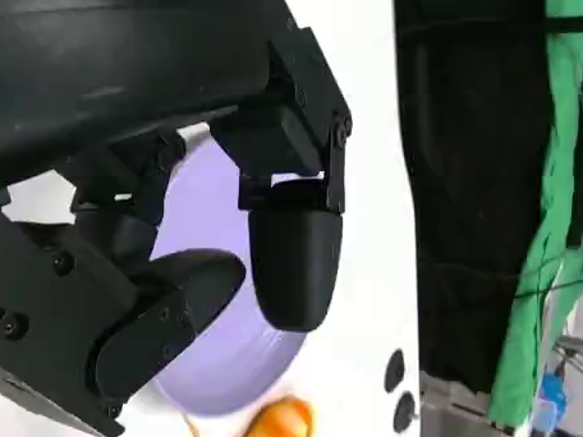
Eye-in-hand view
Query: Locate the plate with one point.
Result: (234, 358)
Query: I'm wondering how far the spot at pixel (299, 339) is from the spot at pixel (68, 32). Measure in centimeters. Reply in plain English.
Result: Straight-line distance, the spot at pixel (68, 32) to the spot at pixel (299, 339): 35.7 centimeters.
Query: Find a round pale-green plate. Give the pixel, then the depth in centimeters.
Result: I'd need a view that shows the round pale-green plate, and this one doesn't.
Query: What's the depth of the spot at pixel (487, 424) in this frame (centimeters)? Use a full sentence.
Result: The camera is separated from the spot at pixel (487, 424) by 86.0 centimeters.
